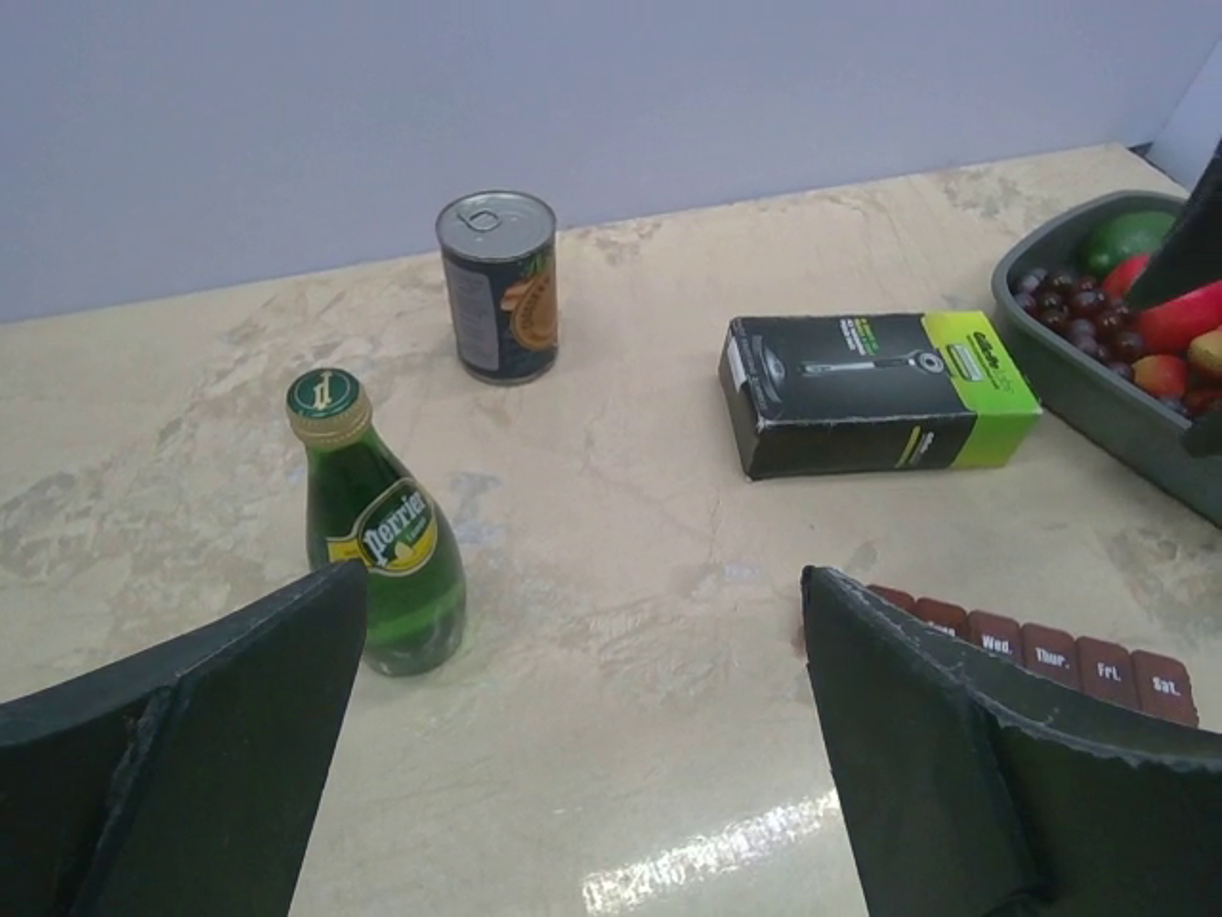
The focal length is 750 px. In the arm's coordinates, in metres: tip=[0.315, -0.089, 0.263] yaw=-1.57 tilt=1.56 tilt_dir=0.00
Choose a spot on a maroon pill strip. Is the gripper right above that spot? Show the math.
Maroon pill strip: pixel (1148, 682)
Spot straight below the gripper: (591, 876)
Gap right in the image ≈ 0.286 m
Gap up in the image ≈ 0.083 m
Image right, in the arm's axes = (cos(yaw), sin(yaw)) = (cos(-1.57), sin(-1.57)) = (0.001, -1.000)
Image up, in the arm's axes = (-sin(yaw), cos(yaw)) = (1.000, 0.001)
Move = gap right × image right + gap up × image up = 0.286 × (0.001, -1.000) + 0.083 × (1.000, 0.001) = (0.083, -0.286) m
Goal = tip + move = (0.315, -0.089) + (0.083, -0.286) = (0.398, -0.375) m
Distance to move = √(0.083² + (-0.286)²) = 0.298 m
Lined up (within 0.02 m)? 0.298 ≥ 0.02, so no
